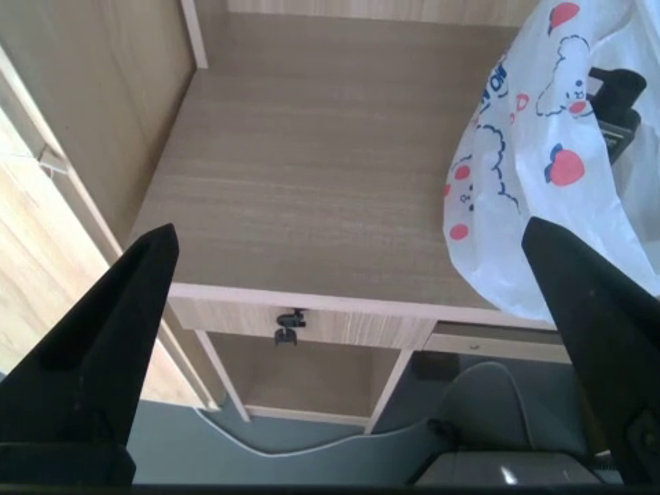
(1) So is the point at [4, 101] further from the camera than 700 mm, would you say? Yes or no?
Solution: no
(2) So is the point at [378, 216] further from the camera than 270 mm, would you say? Yes or no?
Solution: yes
(3) So is the point at [571, 411] further from the camera than 2000 mm, would you say? Yes or no?
Solution: no
(4) So is the point at [476, 436] further from the camera than 2000 mm, would you say? Yes or no?
Solution: no
(5) So is the point at [433, 314] further from the camera than 340 mm, would you say? Yes or no?
Solution: yes
